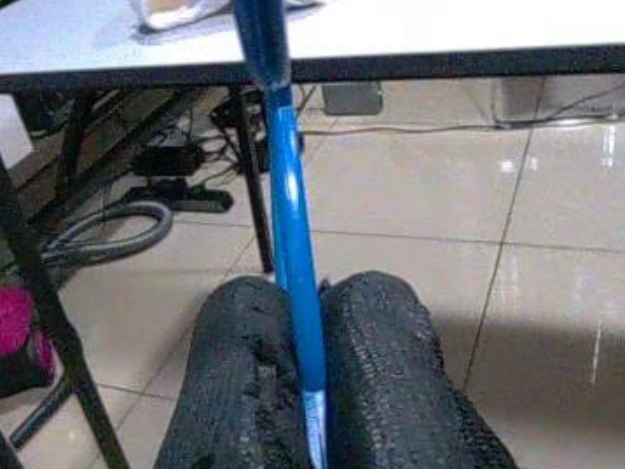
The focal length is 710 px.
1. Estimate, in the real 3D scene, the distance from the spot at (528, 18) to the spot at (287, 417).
18.7 in
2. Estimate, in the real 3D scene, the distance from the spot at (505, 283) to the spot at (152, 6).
37.6 in
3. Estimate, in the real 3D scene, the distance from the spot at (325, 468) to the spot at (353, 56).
17.2 in
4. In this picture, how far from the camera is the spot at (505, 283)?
53.7 in
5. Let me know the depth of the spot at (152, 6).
23.7 in
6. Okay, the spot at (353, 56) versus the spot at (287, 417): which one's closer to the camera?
the spot at (287, 417)
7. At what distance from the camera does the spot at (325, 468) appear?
2.7 in
